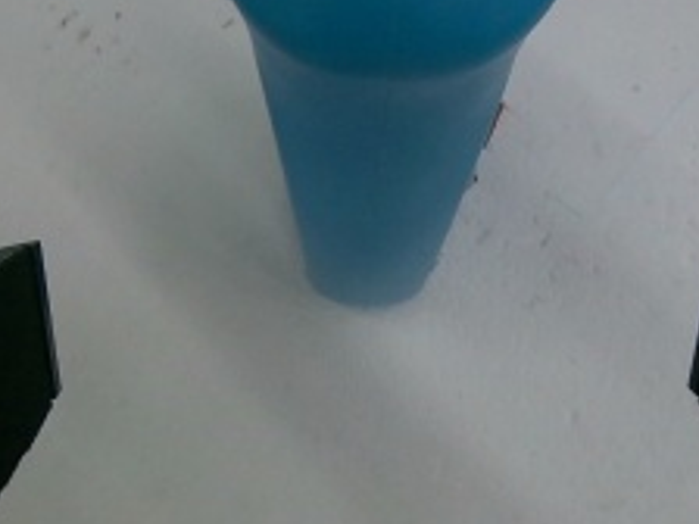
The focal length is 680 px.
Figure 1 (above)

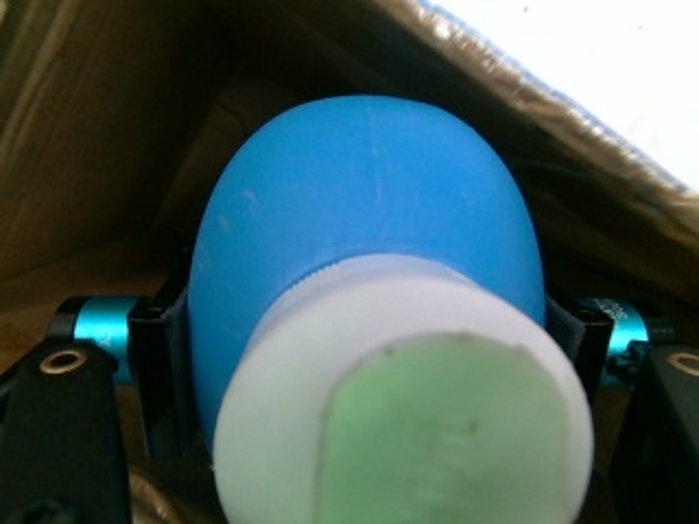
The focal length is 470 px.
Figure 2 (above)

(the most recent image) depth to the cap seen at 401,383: 6 cm
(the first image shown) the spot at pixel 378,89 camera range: 9 cm
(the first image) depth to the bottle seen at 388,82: 8 cm
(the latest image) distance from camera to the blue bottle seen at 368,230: 8 cm
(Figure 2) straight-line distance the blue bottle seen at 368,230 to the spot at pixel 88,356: 5 cm
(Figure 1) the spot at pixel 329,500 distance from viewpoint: 21 cm
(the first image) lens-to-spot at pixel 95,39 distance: 25 cm
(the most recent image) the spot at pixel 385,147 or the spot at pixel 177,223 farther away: the spot at pixel 177,223
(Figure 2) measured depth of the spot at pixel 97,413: 6 cm
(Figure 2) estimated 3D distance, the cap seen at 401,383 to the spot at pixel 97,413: 4 cm
